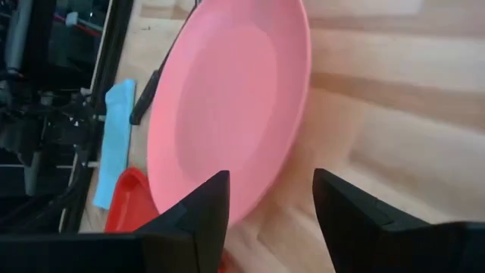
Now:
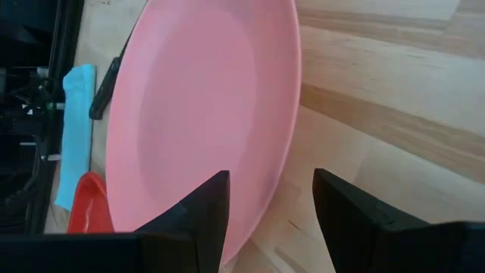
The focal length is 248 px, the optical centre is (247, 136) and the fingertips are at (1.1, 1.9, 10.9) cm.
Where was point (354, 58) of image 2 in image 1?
[351, 47]
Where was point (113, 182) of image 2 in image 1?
[154, 173]
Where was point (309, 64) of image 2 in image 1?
[317, 56]
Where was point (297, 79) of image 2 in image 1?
[306, 76]
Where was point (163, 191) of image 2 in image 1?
[196, 177]
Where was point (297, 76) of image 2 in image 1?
[306, 74]
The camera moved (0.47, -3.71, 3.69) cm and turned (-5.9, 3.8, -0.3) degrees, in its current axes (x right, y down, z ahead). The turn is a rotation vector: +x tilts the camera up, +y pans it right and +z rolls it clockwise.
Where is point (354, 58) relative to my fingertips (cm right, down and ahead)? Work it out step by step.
Match in image 1: (351, 47)
Lens distortion: small
Corrected for the turn = (351, 47) rotated by (5.9, -3.8, 0.3) degrees = (337, 20)
Shift in y = 20 - 58 = -38 px
Pixels from centre = 20 - 136 = -116 px
Depth = (focal length · move down - pixels from centre · move ahead) / shift = (248 · (-3.71) - (-116) · 3.69) / (-38) = (-920.08 - (-428.04)) / (-38) = -492.04 / (-38) = 12.9 cm
Right of the camera = (x - centre x) · depth / focal length = (354 - 247) · 12.9 / 248 = 5.6 cm
Down from the camera = (y - centre y) · depth / focal length = (58 - 136) · 12.9 / 248 = -4.1 cm
Offset = (right, down, depth) - fingertips = (5.6, -4.1, 12.9) - (1.1, 1.9, 10.9) = (4.5, -6.0, 2.0) cm
If I closed now, would that point be between the fingertips? no
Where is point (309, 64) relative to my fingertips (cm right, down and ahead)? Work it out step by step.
Match in image 1: (317, 56)
Lens distortion: small
Corrected for the turn = (317, 56) rotated by (5.9, -3.8, 0.3) degrees = (302, 29)
Shift in y = 29 - 64 = -35 px
Pixels from centre = 29 - 136 = -107 px
Depth = (focal length · move down - pixels from centre · move ahead) / shift = (248 · (-3.71) - (-107) · 3.69) / (-35) = (-920.08 - (-394.83)) / (-35) = -525.25 / (-35) = 15.0 cm
Right of the camera = (x - centre x) · depth / focal length = (309 - 247) · 15.0 / 248 = 3.8 cm
Down from the camera = (y - centre y) · depth / focal length = (64 - 136) · 15.0 / 248 = -4.4 cm
Offset = (right, down, depth) - fingertips = (3.8, -4.4, 15.0) - (1.1, 1.9, 10.9) = (2.7, -6.3, 4.1) cm
If I closed now, would that point be between the fingertips? no
